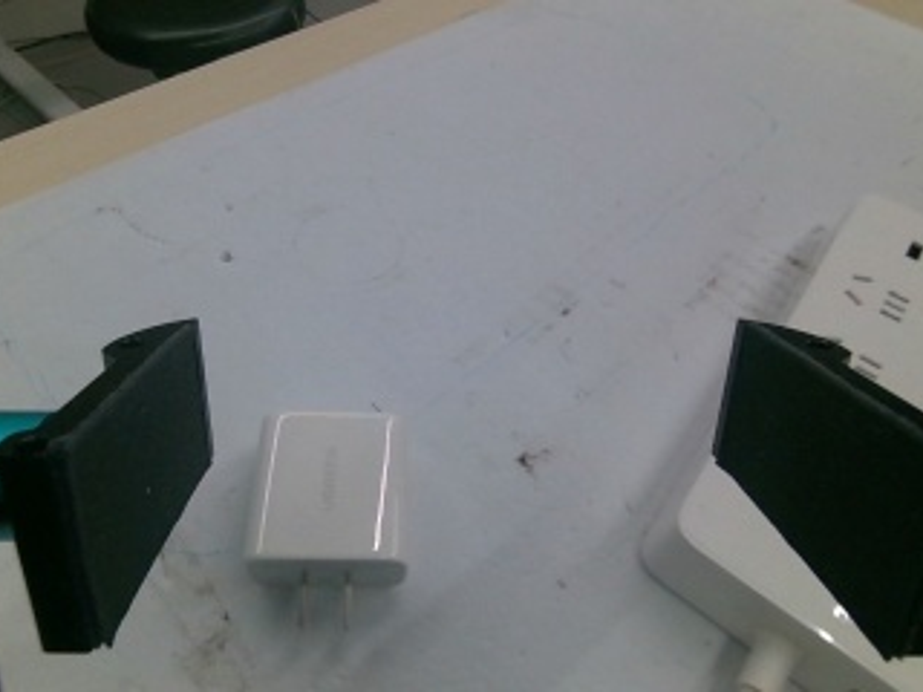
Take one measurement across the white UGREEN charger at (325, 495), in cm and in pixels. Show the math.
Actual size ≈ 5.2 cm
Edge pixels: (325, 413), (325, 586)
Size in pixels = 586 - 413 = 173 px
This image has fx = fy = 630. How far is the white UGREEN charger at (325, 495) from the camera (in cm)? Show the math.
Distance = focal length × actual size / size in pixels = 630 × 5.2 / 173 = 18.9 cm
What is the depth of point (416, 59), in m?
0.391
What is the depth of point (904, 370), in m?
0.225
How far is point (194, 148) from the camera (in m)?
0.326
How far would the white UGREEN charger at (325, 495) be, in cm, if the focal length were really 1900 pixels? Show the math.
Distance = focal length × actual size / size in pixels = 1900 × 5.2 / 173 = 57.1 cm
